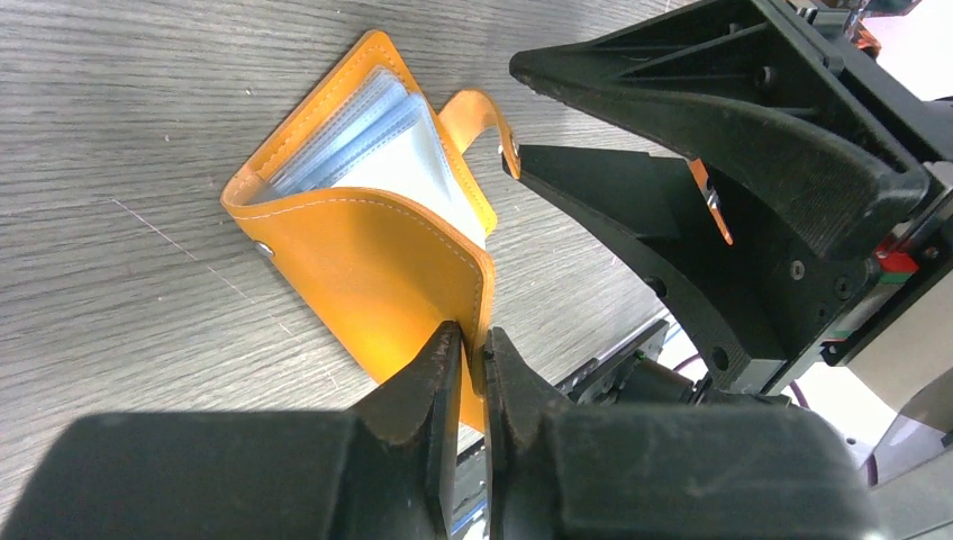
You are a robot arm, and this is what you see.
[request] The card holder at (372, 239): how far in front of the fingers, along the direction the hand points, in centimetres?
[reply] 0.8
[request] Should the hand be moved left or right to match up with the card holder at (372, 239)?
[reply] left
